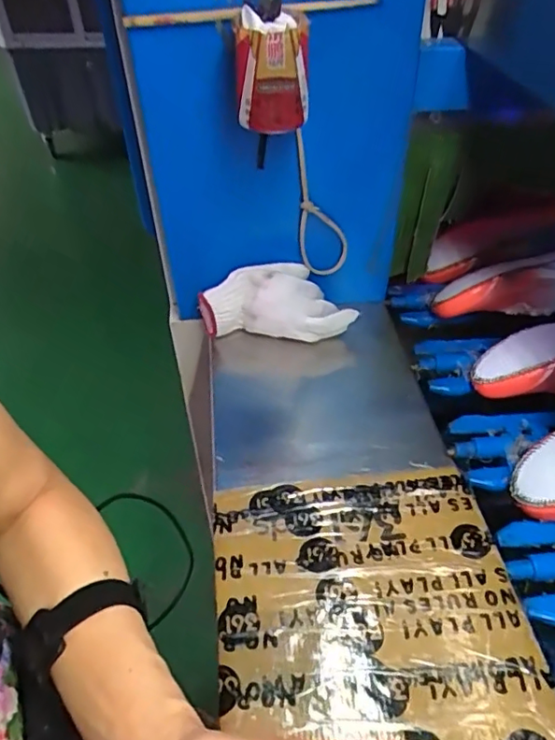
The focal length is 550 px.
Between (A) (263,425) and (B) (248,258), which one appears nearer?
(B) (248,258)

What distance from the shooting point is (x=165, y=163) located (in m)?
0.62

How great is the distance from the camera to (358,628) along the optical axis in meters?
0.43

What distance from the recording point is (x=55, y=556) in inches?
14.14

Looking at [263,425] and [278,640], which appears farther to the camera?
[263,425]

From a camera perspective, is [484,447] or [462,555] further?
[484,447]

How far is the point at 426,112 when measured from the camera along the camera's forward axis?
605 mm

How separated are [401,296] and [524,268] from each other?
167 mm

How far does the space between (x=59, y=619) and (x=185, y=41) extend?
50.0cm

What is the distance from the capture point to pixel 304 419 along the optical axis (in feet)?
2.48

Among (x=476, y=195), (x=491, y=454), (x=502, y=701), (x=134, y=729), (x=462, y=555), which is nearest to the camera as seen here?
(x=134, y=729)

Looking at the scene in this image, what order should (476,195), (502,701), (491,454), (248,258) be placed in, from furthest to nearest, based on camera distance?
(476,195) > (248,258) > (491,454) > (502,701)

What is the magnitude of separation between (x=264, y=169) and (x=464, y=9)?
0.840ft

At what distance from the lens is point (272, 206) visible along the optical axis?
643 millimetres

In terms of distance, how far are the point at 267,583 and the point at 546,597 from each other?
0.815 feet

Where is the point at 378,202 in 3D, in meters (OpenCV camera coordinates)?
(0.135, -0.224, 0.740)

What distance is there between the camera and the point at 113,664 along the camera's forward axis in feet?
1.02

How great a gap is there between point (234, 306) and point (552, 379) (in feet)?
1.22

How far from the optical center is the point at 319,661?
16.31 inches

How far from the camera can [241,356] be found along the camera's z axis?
2.340ft

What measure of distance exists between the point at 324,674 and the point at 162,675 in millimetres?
151

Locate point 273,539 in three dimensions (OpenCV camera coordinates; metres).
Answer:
(-0.004, 0.150, 0.489)

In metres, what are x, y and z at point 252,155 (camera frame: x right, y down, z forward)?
(-0.026, -0.230, 0.599)
